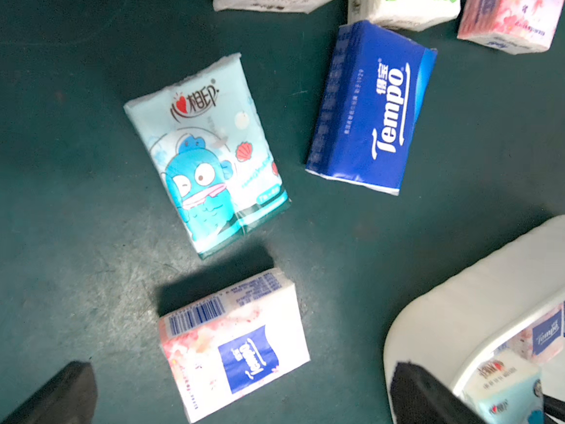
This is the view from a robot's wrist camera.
Question: Would pushing the dark blue Tempo packet @ column 381, row 67 away from the teal packet @ column 196, row 122 send it rightward in this image?
Answer: Yes

Question: If the teal packet @ column 196, row 122 drifted to the right in the image, would it gain clearance from the dark blue Tempo packet @ column 381, row 67?
Answer: No

